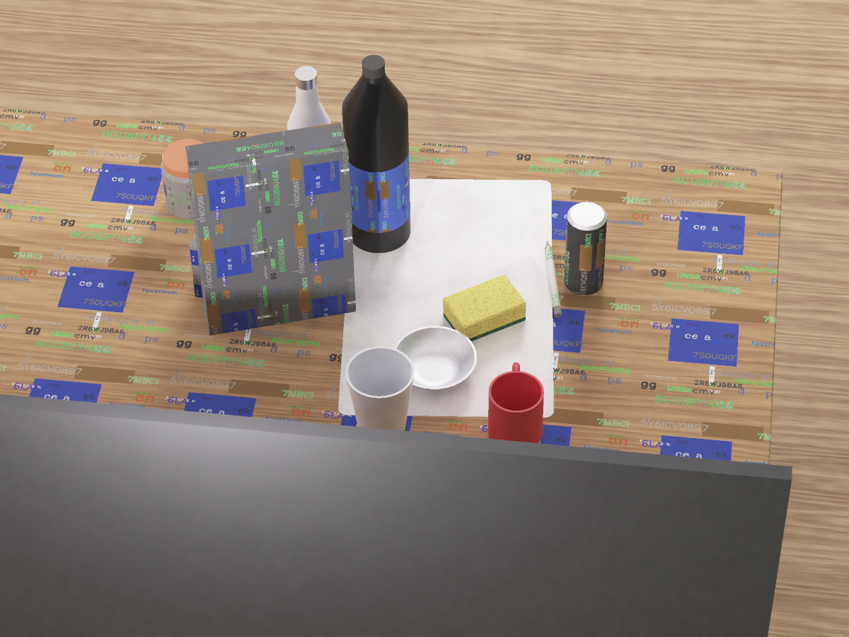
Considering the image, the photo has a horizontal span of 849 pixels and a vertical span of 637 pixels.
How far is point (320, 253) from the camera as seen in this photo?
324.6 cm

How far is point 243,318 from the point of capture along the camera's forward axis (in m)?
3.305

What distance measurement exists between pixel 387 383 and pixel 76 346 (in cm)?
43.6

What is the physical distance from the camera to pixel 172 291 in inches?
132.81

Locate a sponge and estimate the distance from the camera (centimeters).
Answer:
[484,308], 329.7 centimeters

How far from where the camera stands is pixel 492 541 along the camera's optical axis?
116.79 inches

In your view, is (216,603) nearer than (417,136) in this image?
Yes

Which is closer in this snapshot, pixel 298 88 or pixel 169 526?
pixel 169 526

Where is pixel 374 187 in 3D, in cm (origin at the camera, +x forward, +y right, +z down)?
(332.4, -6.7, -17.7)

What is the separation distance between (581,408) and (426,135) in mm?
1412

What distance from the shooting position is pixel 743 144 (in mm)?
4517

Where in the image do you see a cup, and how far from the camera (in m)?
(380, 387), 3.198 m

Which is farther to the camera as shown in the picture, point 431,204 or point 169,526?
point 431,204

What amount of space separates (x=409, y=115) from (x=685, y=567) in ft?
5.889

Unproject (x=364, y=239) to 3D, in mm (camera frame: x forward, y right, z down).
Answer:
(3405, -83, -109)

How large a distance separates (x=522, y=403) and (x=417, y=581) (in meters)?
0.297

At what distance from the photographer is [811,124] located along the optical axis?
4551 millimetres

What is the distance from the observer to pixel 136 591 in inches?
123.54

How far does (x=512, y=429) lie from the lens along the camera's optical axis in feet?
10.295
